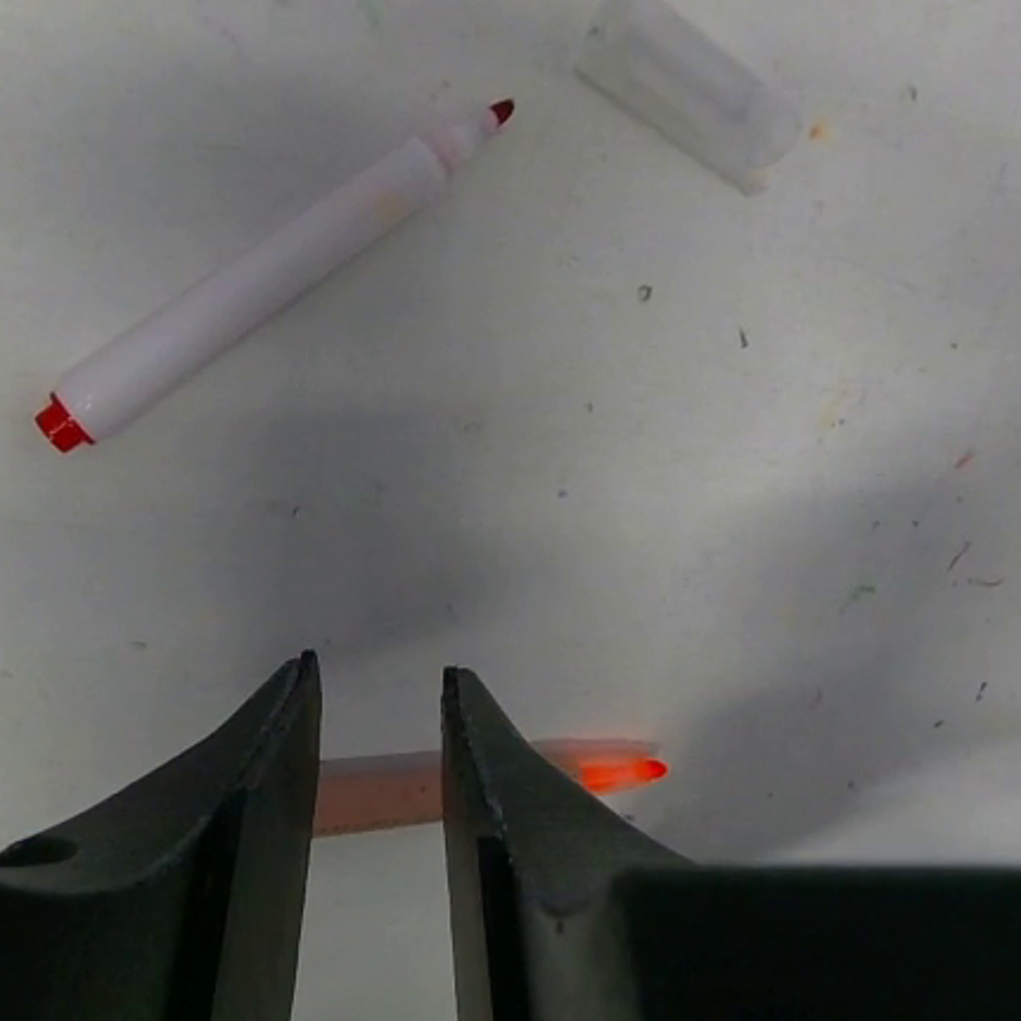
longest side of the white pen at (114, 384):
8.6 centimeters
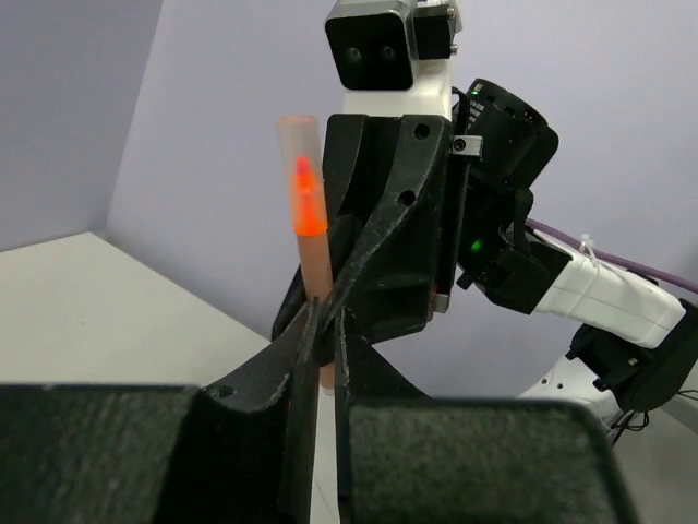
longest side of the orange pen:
6.4 centimeters
